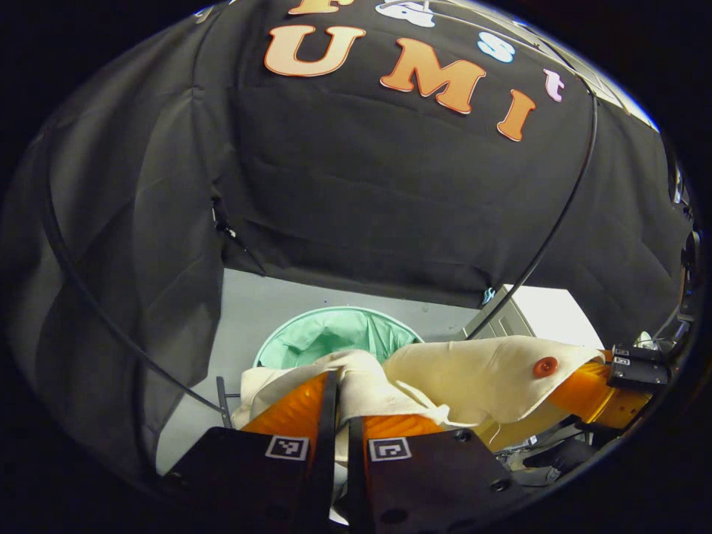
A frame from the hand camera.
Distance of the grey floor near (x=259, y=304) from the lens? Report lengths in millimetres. 1116
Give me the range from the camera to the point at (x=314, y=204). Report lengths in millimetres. 895
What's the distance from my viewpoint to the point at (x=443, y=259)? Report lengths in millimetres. 1065
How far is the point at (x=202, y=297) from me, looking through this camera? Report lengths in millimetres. 843
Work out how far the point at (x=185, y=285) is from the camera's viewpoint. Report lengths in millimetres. 734
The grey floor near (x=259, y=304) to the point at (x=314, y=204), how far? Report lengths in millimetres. 633
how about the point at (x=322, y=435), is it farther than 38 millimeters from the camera yes
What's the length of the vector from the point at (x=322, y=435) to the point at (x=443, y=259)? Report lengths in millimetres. 1085
